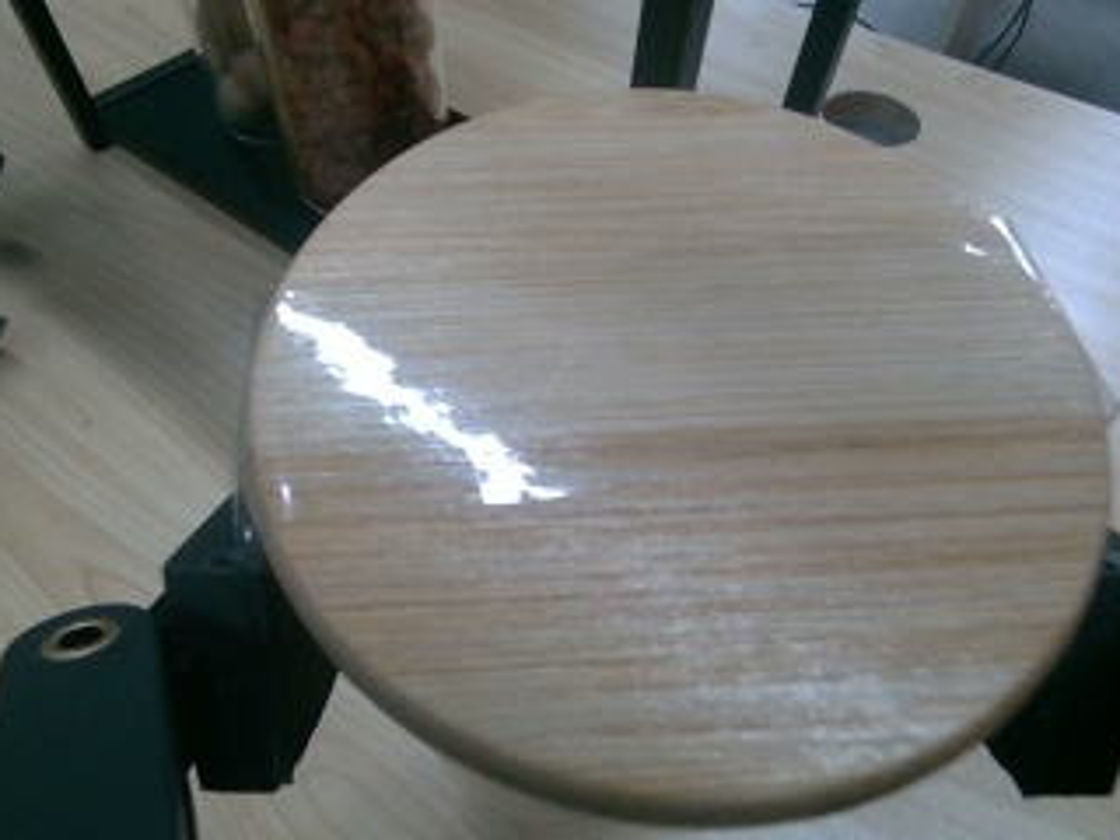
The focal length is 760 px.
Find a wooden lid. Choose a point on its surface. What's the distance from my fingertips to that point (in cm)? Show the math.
Where the fingertips would meet: at (619, 464), depth ≈ 11.2 cm
Wooden lid: at (677, 509), depth ≈ 6.5 cm
Ahead = object depth - fingertip depth = 6.5 - 11.2 = -4.7 cm
Right of the fingertips ≈ 0.1 cm
Down from the fingertips ≈ 0.1 cm
Distance = sqrt(ahead^2 + right^2 + down^2) = sqrt((-4.7)^2 + 0.1^2 + 0.1^2) = 4.7 cm
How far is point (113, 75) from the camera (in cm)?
44.0
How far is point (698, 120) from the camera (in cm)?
9.2
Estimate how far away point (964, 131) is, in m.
0.418
